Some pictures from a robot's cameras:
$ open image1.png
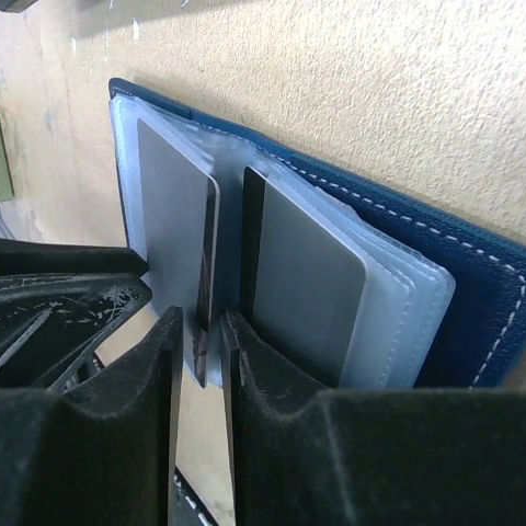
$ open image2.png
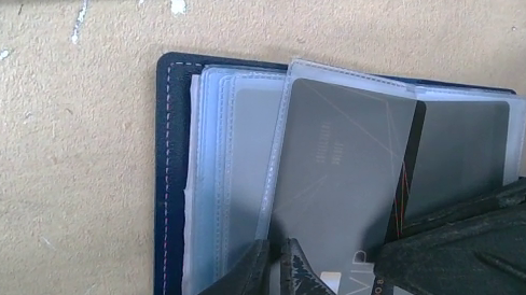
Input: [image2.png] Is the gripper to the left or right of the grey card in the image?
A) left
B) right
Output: A
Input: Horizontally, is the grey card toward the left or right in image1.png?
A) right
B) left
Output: B
